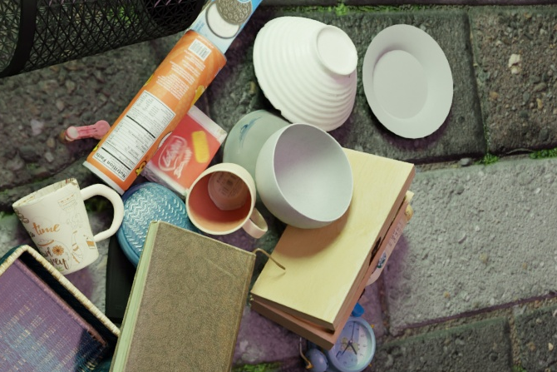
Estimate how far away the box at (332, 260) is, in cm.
101.9
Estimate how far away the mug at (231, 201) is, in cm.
97.8
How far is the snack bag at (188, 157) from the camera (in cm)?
99.9
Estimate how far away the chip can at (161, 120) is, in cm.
94.1
